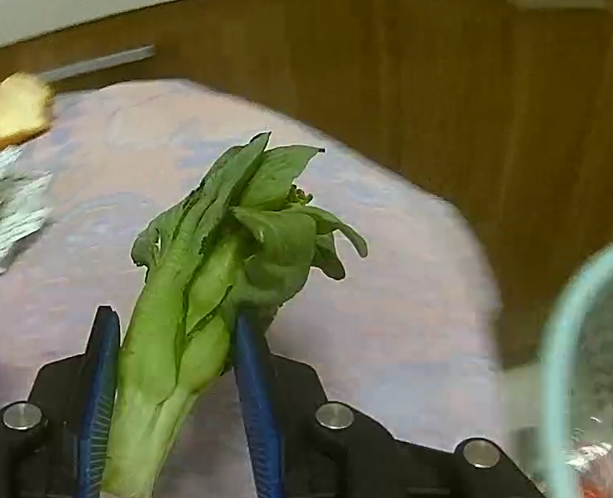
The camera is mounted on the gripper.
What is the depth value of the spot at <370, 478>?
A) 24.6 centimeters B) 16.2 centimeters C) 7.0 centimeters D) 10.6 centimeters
C
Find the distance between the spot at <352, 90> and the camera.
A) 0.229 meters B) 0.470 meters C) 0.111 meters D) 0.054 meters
B
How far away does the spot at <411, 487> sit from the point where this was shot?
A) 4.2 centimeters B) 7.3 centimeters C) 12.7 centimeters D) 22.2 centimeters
B
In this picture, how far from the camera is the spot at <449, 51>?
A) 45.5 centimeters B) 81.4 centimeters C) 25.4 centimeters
A
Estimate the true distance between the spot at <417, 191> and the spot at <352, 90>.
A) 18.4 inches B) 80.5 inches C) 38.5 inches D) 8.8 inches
D
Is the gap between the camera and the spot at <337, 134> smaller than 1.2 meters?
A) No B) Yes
B
